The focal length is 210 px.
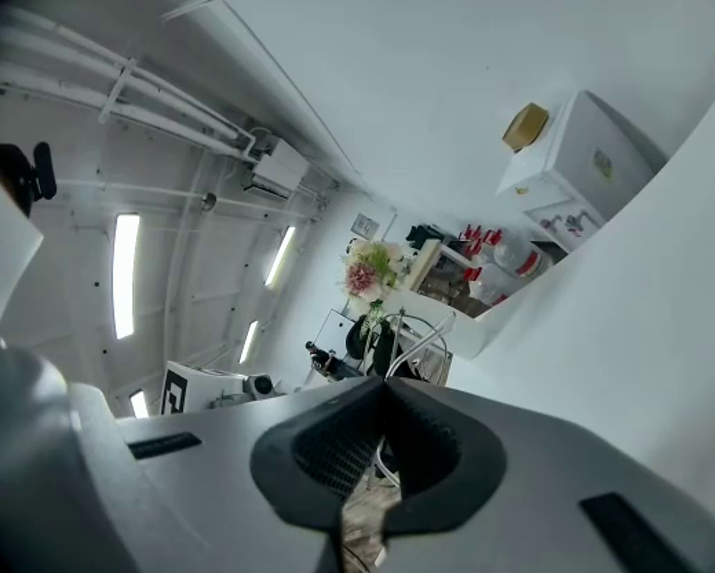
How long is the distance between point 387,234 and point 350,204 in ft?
4.13

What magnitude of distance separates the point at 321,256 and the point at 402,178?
11.971ft

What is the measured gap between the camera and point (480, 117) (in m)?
0.59

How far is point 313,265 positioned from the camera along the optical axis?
17.916 feet

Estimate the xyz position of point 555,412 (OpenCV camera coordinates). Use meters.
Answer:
(0.233, 0.160, 0.165)

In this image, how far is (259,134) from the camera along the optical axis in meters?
2.27

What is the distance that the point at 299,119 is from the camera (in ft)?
6.13

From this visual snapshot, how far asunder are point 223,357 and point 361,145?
5.76 metres

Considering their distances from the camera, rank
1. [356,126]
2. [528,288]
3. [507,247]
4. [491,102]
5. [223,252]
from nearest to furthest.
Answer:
1. [528,288]
2. [491,102]
3. [507,247]
4. [356,126]
5. [223,252]

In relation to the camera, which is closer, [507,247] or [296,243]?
[507,247]

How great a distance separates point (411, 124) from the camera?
0.96m

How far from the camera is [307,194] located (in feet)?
14.59

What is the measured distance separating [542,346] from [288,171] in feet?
11.34

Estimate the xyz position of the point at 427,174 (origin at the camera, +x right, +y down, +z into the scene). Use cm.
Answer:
(58.1, -95.8, 155.7)

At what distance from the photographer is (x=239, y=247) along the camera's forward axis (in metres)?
3.80

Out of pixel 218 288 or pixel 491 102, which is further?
pixel 218 288

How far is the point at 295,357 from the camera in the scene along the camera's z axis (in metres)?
5.84

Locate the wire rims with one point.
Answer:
[412,342]
